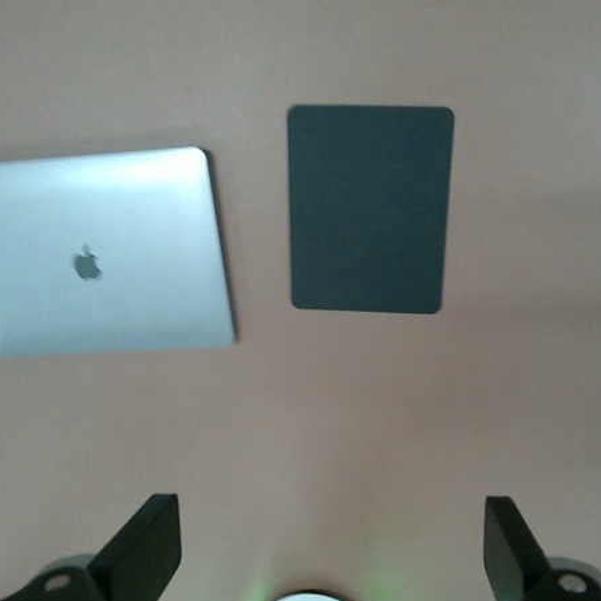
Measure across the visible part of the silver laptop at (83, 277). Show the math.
Real size ~ 21.5 cm
Edge pixels: (74, 156), (89, 351)
Size in pixels = sqrt((89 - 74)**2 + (351 - 156)**2) = 196 px
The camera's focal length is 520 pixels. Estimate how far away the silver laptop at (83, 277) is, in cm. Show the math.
Depth = focal length * real size / size in pixels = 520 * 21.5 / 196 = 57.0 cm
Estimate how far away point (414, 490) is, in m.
0.640
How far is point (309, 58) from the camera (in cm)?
49.2
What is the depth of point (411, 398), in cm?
59.9
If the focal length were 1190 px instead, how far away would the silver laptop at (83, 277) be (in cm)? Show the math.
Depth = focal length * real size / size in pixels = 1190 * 21.5 / 196 = 130.5 cm
